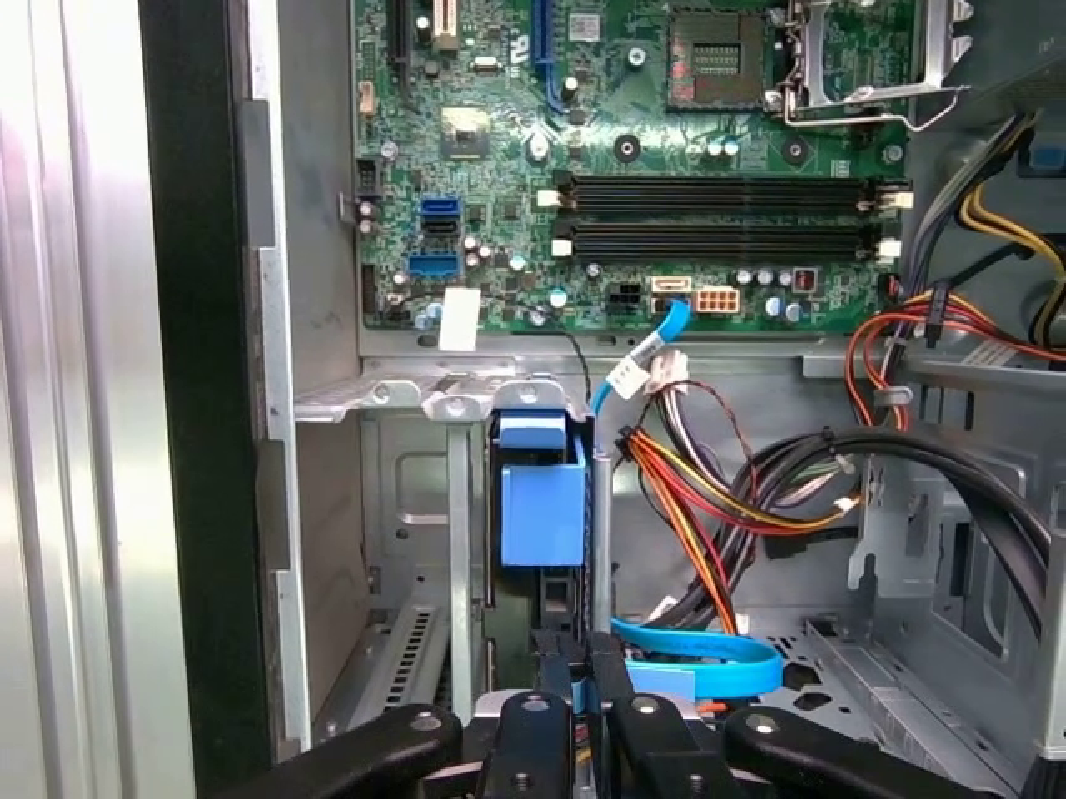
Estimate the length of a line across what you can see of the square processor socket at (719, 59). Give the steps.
True span: about 4.1 cm
Opposite edges: (669, 58), (762, 61)
Span in the image = sqrt((762 - 669)^2 + (61 - 58)^2) = 93 px
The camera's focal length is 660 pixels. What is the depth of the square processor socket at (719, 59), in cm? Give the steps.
Distance from the camera = focal length * true span / span in the image = 660 * 4.1 / 93 = 29.1 cm
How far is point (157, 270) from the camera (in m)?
0.143
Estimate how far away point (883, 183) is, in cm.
27.9
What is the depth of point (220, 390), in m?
0.147
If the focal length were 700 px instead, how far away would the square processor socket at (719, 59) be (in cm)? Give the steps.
Distance from the camera = focal length * true span / span in the image = 700 * 4.1 / 93 = 30.9 cm
